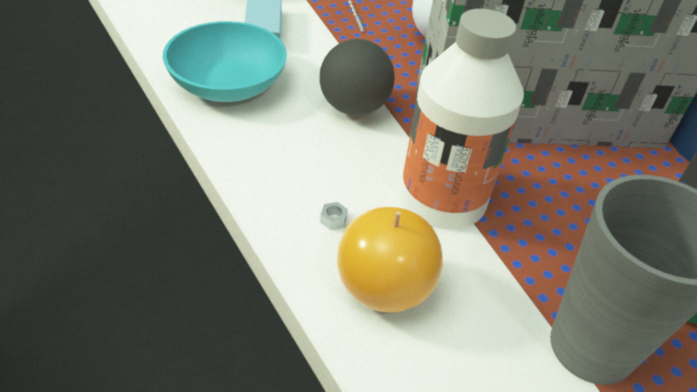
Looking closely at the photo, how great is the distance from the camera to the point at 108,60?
1987 mm

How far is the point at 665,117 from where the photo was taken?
1.548 feet

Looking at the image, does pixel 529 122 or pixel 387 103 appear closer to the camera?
pixel 529 122

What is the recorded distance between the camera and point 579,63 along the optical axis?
435mm

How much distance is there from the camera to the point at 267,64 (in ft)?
1.698

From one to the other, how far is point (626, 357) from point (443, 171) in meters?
0.142

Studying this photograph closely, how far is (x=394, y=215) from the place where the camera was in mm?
349

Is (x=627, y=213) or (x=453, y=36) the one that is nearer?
(x=627, y=213)

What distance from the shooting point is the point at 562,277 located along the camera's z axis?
1.300 ft

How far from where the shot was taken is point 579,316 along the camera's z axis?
1.052 feet

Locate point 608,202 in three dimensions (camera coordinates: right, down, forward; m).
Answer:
(0.127, 0.003, 0.312)

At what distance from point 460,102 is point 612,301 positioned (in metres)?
0.130

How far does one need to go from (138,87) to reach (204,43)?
1.483 m

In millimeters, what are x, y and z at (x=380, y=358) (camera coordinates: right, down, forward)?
(17, 89, 348)

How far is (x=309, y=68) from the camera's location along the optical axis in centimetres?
53.5

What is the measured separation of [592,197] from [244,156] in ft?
0.808

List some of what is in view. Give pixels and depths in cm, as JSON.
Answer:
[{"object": "nut", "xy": [336, 211], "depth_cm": 41.7}, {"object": "ball", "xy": [356, 77], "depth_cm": 45.2}, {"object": "bowl", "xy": [225, 60], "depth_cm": 52.6}, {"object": "cup", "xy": [623, 289], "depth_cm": 28.5}]
